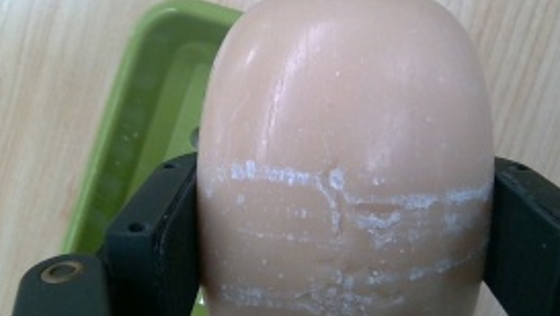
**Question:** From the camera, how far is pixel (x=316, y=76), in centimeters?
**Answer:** Approx. 7.1 centimeters.

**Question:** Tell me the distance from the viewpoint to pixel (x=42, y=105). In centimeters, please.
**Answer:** Approx. 21.5 centimeters.

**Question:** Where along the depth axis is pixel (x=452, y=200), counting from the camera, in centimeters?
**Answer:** Approx. 7.1 centimeters.

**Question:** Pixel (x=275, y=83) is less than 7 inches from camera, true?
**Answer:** Yep.

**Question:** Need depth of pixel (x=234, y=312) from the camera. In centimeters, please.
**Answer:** Approx. 7.6 centimeters.

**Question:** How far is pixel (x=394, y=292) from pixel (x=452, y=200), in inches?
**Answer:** Approx. 0.7 inches.

